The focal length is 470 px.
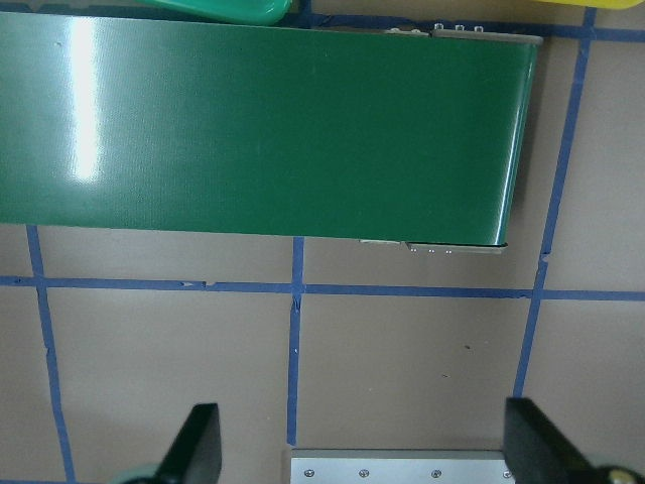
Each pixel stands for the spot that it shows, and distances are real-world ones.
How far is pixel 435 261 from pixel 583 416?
0.26 meters

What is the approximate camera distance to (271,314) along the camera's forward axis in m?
0.47

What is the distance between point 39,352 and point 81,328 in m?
0.05

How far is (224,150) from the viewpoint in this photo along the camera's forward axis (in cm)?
34.5

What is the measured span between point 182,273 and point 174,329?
0.06 metres

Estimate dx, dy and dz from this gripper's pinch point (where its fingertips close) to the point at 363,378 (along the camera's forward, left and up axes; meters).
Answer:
(0.330, -0.029, -0.085)

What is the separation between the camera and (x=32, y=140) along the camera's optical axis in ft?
1.12

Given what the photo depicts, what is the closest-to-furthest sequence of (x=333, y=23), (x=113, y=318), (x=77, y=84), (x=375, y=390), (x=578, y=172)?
(x=77, y=84), (x=333, y=23), (x=578, y=172), (x=113, y=318), (x=375, y=390)

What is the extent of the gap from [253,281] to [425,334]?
18.2 centimetres

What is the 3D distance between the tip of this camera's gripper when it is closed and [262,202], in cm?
22.2

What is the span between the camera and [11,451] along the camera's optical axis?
50.9cm

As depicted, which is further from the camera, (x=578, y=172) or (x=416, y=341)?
(x=416, y=341)

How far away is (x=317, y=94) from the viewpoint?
33.5 centimetres

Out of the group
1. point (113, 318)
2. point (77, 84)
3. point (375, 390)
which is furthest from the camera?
point (375, 390)

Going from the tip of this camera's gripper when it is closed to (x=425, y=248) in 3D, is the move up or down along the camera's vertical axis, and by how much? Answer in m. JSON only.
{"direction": "up", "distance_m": 0.052}

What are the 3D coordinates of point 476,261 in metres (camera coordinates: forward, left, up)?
(0.453, -0.146, -0.019)

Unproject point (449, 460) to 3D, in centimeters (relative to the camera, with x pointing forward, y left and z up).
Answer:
(51.5, -13.8, -24.0)

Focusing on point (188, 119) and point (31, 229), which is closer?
point (188, 119)

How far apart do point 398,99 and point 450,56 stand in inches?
1.79

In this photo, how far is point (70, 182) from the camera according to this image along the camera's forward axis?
34.9 centimetres

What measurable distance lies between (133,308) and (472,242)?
0.32m

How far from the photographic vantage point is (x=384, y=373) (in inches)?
19.27

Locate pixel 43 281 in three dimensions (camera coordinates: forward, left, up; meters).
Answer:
(0.448, 0.269, -0.038)

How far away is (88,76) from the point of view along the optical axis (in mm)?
329

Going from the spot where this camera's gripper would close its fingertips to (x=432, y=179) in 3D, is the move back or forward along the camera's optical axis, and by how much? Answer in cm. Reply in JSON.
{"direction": "forward", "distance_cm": 19.4}

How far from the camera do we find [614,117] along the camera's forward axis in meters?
0.41
